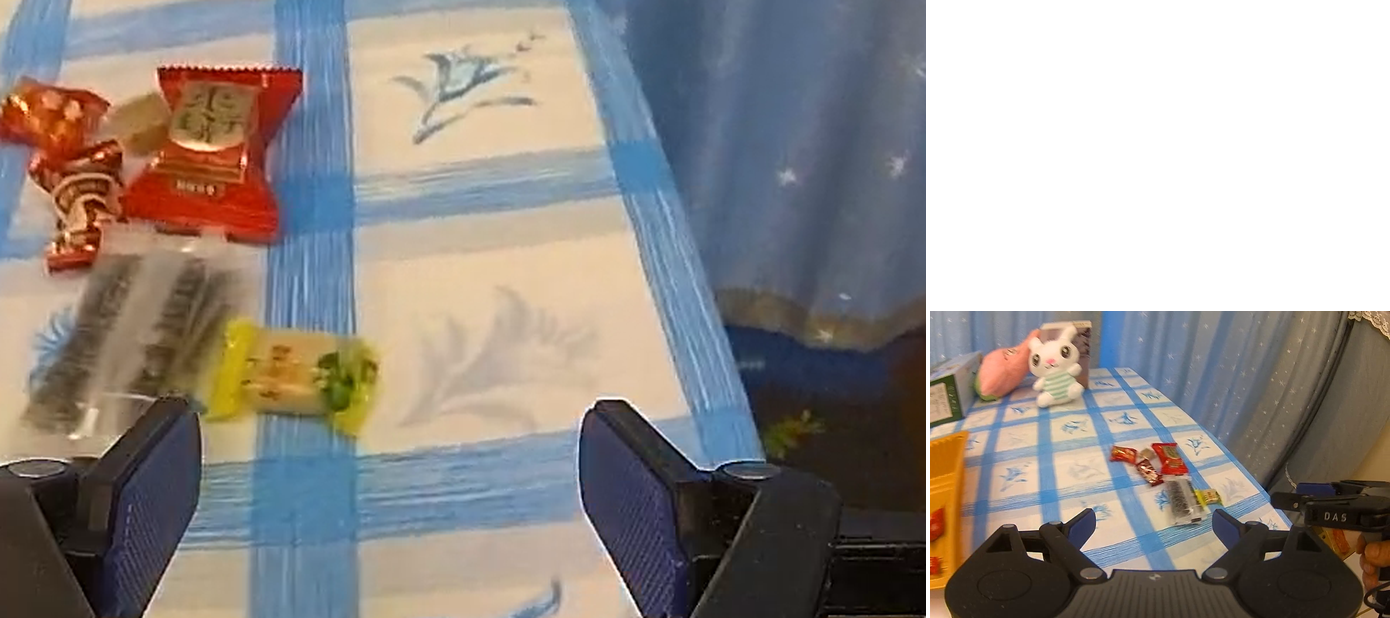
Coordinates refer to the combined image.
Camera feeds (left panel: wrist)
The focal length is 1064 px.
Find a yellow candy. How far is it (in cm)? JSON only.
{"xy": [292, 376], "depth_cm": 28.7}
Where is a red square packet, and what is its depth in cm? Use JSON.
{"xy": [208, 156], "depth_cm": 34.0}
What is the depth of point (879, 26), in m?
0.881
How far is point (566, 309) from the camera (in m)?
0.309
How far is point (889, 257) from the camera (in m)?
1.066
